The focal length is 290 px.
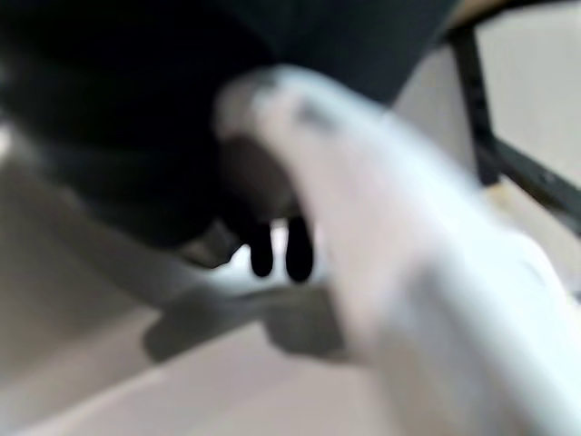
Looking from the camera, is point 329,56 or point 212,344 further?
point 212,344

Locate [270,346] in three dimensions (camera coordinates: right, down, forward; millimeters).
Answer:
(-3, 42, 104)

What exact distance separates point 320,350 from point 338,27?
95 mm

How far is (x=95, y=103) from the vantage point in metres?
0.05

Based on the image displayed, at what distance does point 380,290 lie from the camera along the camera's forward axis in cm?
4.9

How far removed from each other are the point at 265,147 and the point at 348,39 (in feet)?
0.10

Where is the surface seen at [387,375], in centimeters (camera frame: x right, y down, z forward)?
(1.9, 2.5, 5.0)

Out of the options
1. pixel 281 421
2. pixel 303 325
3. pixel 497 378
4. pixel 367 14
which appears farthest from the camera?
pixel 303 325

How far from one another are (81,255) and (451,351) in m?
0.16

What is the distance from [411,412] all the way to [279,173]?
58 millimetres

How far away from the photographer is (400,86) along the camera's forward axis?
81 millimetres

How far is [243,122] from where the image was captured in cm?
6.2

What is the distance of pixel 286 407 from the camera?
0.299 ft

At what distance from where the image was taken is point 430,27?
0.224ft

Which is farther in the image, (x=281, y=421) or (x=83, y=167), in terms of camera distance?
(x=281, y=421)

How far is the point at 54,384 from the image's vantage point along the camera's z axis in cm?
9.6

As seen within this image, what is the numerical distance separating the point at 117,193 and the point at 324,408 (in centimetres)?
8.5

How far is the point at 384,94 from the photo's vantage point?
81mm

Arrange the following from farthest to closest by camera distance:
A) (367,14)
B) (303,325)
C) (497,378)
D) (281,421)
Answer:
1. (303,325)
2. (281,421)
3. (367,14)
4. (497,378)

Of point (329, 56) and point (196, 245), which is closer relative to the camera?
point (329, 56)

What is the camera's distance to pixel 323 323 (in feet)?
0.36

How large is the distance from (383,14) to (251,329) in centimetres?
10.2

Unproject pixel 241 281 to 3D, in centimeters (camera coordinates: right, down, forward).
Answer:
(-1.6, 2.3, 12.9)
